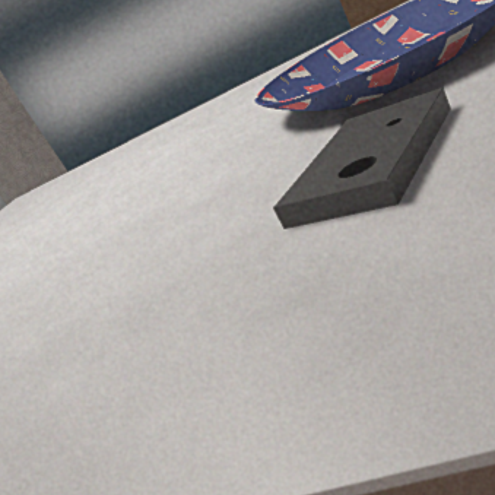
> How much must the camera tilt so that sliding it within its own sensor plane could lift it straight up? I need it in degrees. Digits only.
21
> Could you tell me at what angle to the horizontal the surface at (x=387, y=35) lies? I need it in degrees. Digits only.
31
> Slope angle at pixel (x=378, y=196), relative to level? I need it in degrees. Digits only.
90
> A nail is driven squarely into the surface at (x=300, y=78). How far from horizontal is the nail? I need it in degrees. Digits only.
56
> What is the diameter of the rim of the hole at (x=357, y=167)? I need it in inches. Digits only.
0.8
